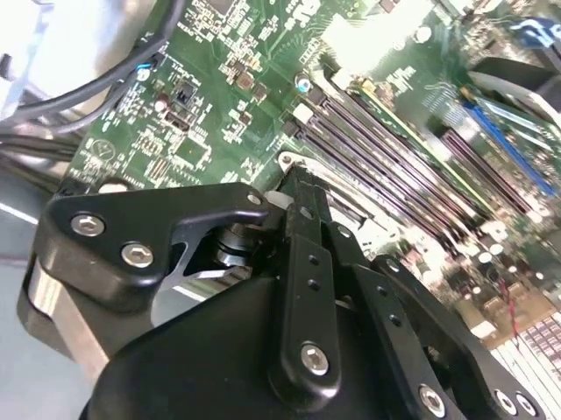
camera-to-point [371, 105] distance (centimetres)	17
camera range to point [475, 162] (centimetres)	20
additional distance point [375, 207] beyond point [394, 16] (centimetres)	6
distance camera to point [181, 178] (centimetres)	21
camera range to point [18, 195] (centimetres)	21
